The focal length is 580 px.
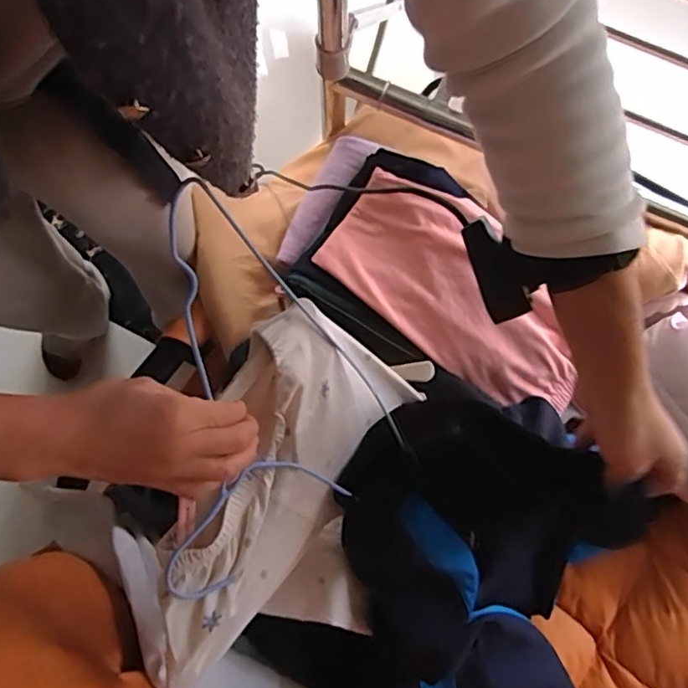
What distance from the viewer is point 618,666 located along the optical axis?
809 millimetres

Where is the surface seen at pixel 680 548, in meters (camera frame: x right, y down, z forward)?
(0.478, 0.288, 0.843)

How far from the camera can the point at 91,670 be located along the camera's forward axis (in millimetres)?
486

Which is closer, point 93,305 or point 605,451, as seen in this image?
point 605,451

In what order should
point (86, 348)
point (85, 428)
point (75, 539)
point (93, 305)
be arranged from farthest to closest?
point (86, 348) > point (93, 305) > point (75, 539) > point (85, 428)

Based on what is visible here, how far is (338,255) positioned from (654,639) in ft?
2.182

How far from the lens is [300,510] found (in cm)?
50.8

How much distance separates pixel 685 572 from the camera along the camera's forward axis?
829 millimetres

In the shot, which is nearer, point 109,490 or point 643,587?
point 109,490

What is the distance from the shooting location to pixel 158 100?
269mm

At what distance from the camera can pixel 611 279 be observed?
334 millimetres

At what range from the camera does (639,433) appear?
1.264 ft

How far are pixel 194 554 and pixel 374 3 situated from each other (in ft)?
3.109

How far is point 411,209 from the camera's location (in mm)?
689

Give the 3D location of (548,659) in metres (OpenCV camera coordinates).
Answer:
(0.240, 0.368, 0.705)

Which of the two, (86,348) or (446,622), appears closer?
(446,622)

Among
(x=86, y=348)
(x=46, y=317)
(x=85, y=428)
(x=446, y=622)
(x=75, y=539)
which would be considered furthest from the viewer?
(x=86, y=348)

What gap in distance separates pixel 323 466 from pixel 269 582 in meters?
0.103

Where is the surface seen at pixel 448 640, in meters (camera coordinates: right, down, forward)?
(0.097, 0.275, 0.560)

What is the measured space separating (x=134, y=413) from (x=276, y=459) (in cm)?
13.1

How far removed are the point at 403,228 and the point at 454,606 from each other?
410 mm

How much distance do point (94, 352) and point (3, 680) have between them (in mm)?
867

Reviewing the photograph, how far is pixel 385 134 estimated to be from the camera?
920 millimetres
